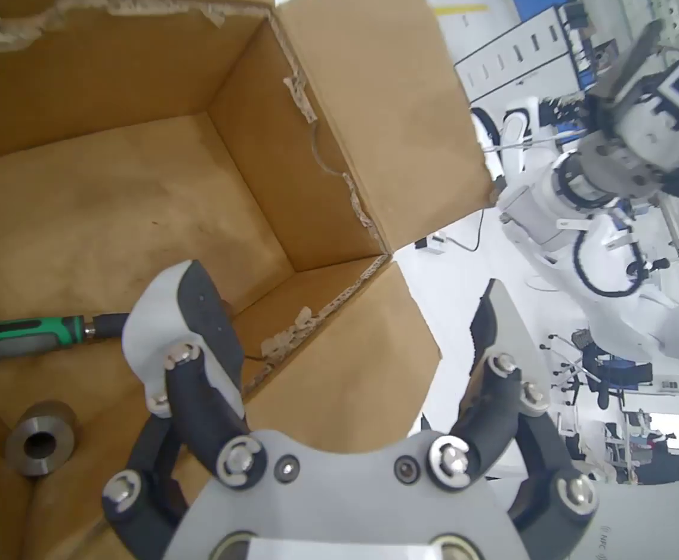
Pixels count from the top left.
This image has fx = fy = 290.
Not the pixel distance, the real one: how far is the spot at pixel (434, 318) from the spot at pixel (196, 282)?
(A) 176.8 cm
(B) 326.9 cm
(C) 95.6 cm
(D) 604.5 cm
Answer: A
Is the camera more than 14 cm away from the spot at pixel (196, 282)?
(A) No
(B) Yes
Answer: A
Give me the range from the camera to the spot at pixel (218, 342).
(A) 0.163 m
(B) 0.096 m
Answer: B
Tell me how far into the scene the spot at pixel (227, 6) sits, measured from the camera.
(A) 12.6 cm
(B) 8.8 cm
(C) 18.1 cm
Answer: C
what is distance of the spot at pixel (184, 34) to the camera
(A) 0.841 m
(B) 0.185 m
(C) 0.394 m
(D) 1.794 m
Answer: B
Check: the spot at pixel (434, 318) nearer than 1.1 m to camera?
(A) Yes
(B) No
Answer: B
